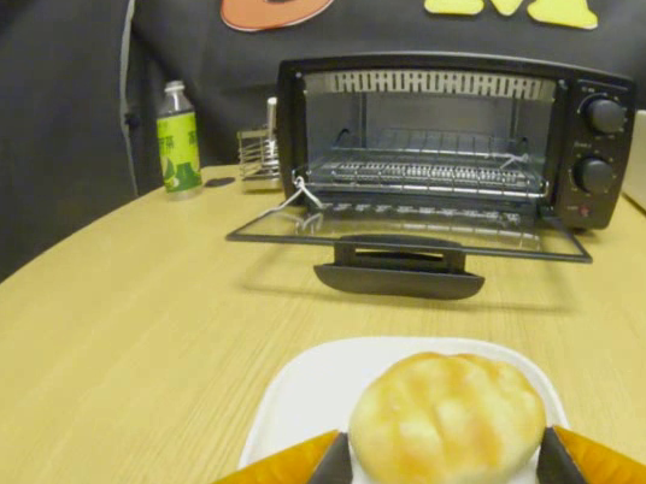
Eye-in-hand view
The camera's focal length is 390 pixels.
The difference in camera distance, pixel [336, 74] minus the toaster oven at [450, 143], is -192 mm.
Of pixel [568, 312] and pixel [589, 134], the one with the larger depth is pixel [589, 134].
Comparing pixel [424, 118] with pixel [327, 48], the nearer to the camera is pixel [424, 118].
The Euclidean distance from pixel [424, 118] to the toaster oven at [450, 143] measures 56 mm.
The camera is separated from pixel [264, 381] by 204 mm.
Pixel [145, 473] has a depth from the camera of 147 mm.
